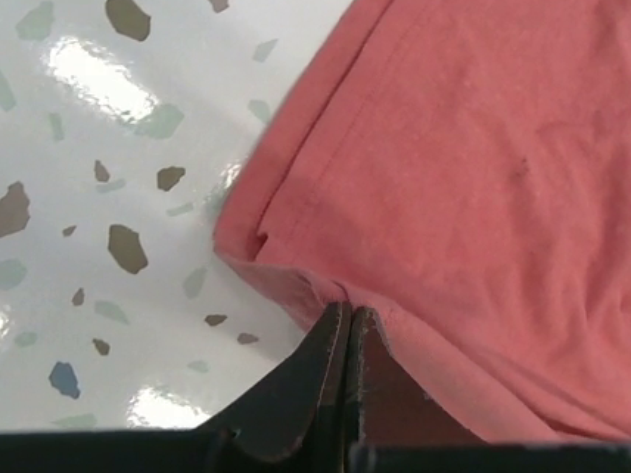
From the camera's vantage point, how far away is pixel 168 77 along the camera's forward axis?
0.24m

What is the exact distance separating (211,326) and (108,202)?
66 mm

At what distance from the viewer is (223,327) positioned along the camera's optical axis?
254 millimetres

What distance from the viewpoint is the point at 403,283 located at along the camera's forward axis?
0.891 feet

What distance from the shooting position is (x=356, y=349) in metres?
0.11

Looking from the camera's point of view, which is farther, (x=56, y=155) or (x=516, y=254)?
(x=516, y=254)

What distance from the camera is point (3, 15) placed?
223mm

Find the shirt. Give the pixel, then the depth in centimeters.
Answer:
[566,128], 30.0 centimeters

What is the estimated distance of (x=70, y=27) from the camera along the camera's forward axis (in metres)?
0.23

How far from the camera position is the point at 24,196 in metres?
0.23

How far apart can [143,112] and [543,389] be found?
0.785 ft

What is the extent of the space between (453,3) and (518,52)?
0.04 m

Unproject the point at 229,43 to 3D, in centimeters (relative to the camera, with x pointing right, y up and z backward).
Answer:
(-3.6, 8.2, -24.6)

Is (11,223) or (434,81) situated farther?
(434,81)

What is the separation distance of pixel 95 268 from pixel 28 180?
4.1 centimetres

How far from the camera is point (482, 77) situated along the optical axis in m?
0.28

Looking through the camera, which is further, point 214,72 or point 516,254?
point 516,254

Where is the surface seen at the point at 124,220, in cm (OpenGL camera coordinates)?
(-7.6, 0.7, -24.0)
